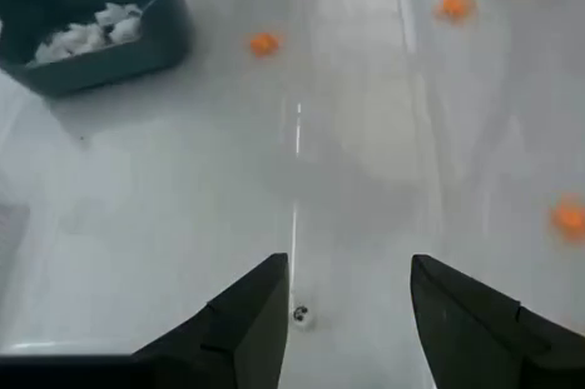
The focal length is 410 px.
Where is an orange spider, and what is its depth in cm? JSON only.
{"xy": [456, 5], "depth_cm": 31.0}
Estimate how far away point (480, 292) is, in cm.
8.2
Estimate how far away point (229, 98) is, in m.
0.30
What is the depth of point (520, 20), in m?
0.29
